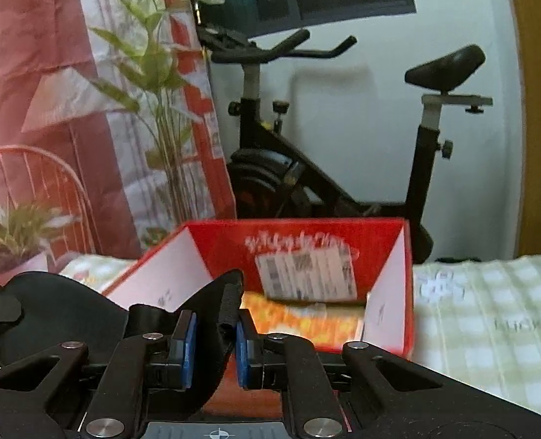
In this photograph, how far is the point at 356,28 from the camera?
119.0cm

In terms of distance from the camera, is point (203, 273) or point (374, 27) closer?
point (203, 273)

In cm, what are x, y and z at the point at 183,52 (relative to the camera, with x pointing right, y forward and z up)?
(-24.5, 100.8, 50.6)

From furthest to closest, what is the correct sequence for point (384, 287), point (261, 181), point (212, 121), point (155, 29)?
1. point (261, 181)
2. point (212, 121)
3. point (155, 29)
4. point (384, 287)

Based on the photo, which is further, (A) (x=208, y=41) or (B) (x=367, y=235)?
(A) (x=208, y=41)

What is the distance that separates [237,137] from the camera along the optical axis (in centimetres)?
132.6

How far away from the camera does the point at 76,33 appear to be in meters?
0.711

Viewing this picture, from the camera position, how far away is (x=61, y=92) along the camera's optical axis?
703 mm

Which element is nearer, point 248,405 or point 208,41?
point 248,405

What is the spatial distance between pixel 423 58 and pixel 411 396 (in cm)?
130.9

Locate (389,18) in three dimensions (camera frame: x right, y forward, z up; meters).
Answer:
(0.441, 1.115, 0.701)

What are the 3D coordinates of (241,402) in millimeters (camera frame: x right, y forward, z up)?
(-22, 298, -161)

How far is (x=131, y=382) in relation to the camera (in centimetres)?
6.6

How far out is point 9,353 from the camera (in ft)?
0.578

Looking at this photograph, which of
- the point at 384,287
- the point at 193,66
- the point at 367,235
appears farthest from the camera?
the point at 193,66

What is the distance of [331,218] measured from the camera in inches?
47.83

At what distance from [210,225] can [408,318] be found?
0.319 metres

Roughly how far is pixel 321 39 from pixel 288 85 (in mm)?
237

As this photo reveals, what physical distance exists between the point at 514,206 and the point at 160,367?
114.3 centimetres

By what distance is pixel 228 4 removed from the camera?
1544mm

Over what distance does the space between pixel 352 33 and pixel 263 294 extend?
108.3 centimetres

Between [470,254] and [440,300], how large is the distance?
3.129 feet

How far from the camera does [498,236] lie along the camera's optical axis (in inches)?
46.59
